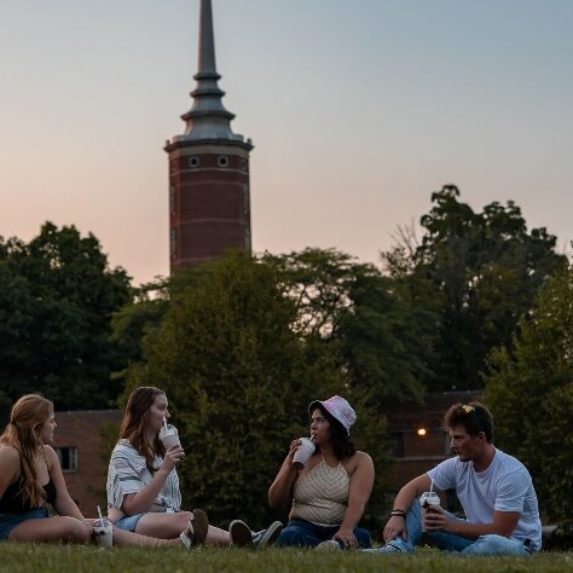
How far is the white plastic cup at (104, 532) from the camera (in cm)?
1389.1
